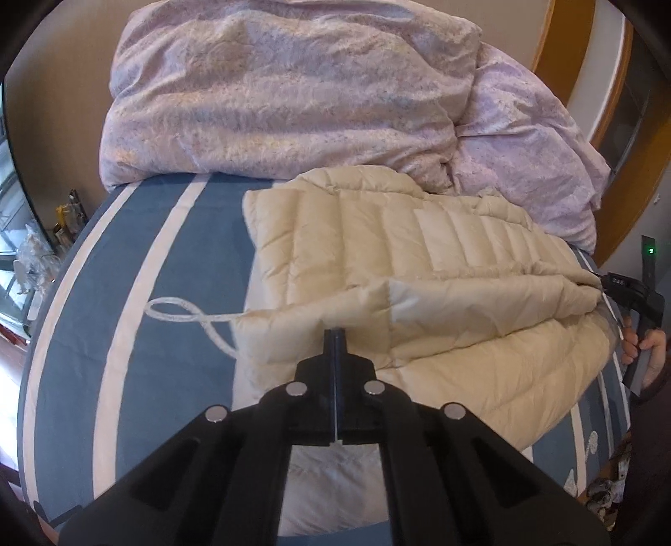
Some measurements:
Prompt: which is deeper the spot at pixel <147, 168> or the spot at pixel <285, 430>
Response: the spot at pixel <147, 168>

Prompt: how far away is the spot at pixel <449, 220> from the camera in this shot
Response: around 27.5 centimeters

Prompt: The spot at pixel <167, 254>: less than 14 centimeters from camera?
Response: nope

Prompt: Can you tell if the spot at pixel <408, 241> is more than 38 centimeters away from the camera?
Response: nope

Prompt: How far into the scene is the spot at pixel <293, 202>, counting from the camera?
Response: around 24.2 centimeters

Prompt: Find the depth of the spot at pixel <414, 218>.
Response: around 27.3 centimeters

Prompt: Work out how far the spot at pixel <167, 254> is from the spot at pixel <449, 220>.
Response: around 32.6 centimeters

